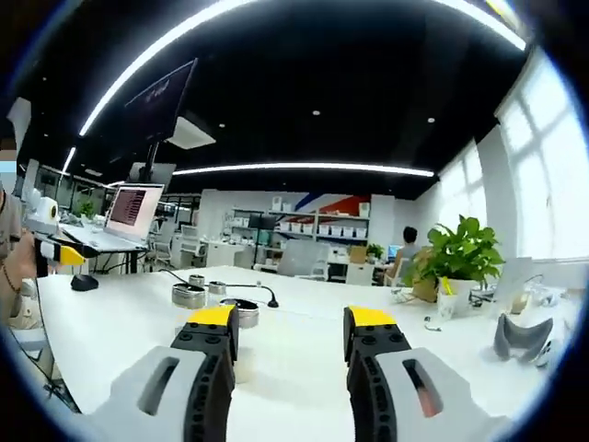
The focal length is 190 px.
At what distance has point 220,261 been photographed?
348.5 centimetres

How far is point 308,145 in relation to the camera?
10.572ft

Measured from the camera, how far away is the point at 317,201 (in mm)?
5456

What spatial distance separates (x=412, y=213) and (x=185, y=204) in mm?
6418

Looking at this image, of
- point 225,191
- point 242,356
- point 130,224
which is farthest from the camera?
point 225,191

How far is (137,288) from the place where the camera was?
0.439 m

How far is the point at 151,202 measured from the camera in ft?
2.015

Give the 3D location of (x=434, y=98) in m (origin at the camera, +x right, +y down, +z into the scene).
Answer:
(1.691, -1.446, 1.507)

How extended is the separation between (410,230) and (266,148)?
2818 mm

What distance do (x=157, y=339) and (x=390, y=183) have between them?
5205 mm

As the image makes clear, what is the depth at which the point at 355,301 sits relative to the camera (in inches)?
28.65

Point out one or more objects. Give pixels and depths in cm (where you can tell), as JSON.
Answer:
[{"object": "bottles", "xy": [189, 296], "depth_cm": 24.0}, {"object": "black mouse", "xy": [86, 283]}]

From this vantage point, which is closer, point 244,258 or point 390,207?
point 244,258

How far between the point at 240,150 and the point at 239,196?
2.097 metres

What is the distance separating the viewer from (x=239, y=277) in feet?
3.227

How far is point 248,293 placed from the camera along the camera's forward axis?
2.339ft

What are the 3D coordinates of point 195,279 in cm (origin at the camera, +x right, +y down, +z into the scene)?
(-25.5, 15.5, 45.0)

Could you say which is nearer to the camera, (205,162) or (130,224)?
(130,224)
